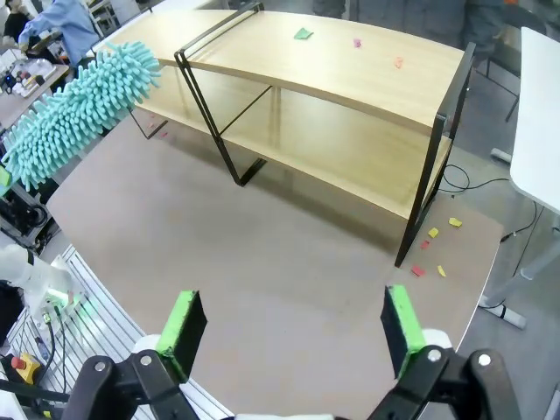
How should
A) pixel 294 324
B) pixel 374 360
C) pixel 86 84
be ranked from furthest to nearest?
pixel 294 324
pixel 374 360
pixel 86 84

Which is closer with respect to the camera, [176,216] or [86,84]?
[86,84]

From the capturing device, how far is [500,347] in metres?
1.140

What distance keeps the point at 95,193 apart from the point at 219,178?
1.351 feet

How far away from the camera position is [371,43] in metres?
0.389

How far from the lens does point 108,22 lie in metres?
3.583

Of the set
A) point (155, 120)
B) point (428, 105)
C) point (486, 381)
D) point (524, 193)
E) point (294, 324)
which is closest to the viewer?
point (486, 381)

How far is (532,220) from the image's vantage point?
4.658 feet

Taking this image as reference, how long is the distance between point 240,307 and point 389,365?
0.967 ft

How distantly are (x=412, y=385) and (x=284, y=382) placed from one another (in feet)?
1.582

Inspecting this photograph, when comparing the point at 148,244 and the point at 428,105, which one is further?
the point at 148,244

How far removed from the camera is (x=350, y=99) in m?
0.327

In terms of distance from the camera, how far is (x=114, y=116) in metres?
0.366

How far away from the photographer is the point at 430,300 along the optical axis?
0.517 meters

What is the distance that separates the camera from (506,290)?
41.93 inches

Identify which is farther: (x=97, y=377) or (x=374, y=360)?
(x=374, y=360)

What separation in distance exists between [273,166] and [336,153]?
25.5cm

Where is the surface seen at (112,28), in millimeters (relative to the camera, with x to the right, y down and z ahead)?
(-2545, -2844, 3701)

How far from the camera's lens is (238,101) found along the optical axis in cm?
66.3

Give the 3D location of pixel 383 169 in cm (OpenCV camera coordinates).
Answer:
(16.8, -7.7, 49.2)

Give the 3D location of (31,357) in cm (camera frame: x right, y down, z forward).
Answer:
(-78.5, 44.3, 69.6)

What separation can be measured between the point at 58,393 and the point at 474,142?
2392 millimetres

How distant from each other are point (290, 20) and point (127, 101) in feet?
0.993
